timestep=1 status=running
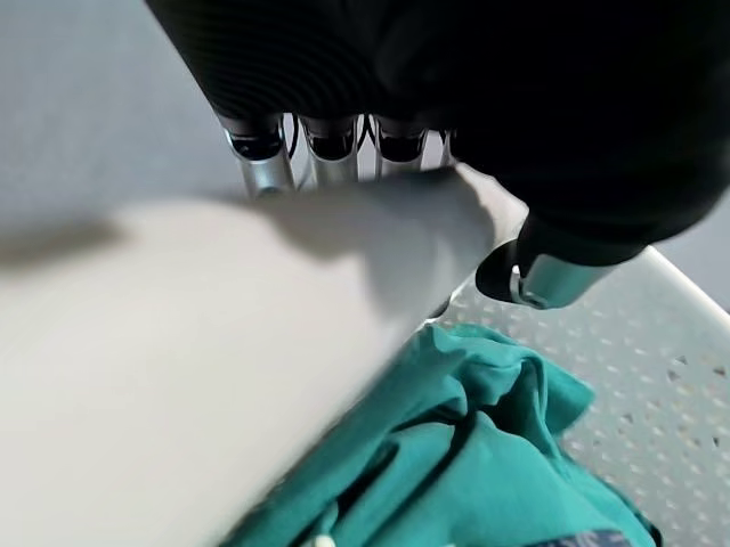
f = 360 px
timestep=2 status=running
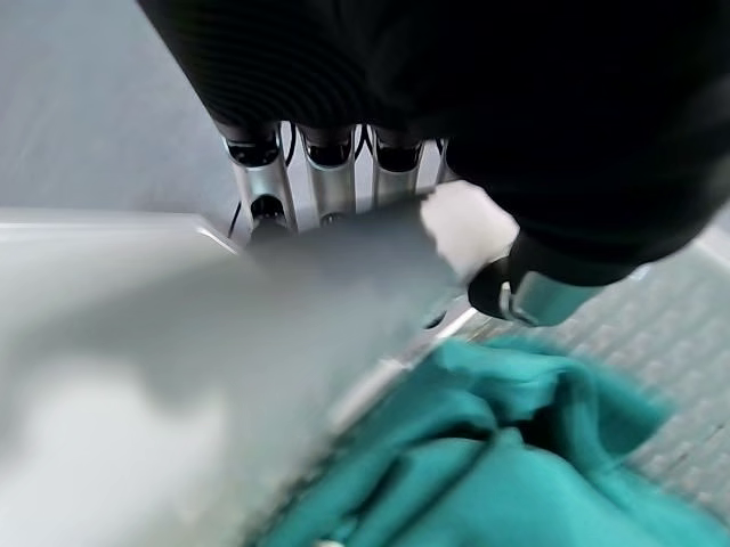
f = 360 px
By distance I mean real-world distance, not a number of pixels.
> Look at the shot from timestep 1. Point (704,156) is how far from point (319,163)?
0.094 m
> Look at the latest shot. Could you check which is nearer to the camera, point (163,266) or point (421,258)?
Point (421,258)
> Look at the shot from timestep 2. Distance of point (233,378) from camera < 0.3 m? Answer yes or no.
Yes
